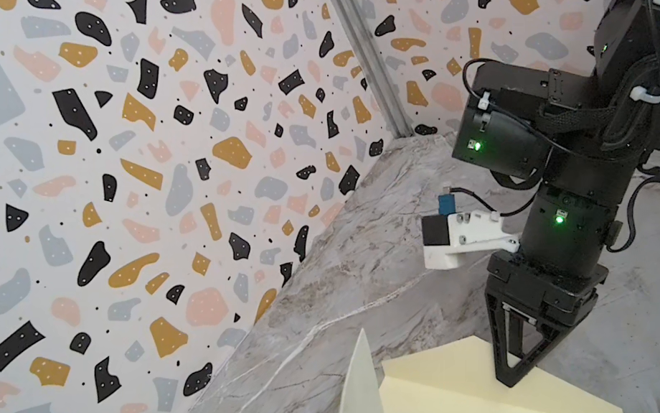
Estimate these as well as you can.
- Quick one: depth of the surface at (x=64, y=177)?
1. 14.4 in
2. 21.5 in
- 2. 21.5 in
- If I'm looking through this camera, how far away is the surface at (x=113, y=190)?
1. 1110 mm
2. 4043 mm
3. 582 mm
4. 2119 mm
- 3. 582 mm
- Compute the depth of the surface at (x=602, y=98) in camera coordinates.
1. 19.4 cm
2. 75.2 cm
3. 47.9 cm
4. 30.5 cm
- 4. 30.5 cm
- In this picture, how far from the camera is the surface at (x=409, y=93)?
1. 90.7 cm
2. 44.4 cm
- 1. 90.7 cm
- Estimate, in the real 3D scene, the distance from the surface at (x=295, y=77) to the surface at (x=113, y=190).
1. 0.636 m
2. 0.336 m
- 2. 0.336 m
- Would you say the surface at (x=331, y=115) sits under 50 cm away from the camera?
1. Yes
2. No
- 2. No
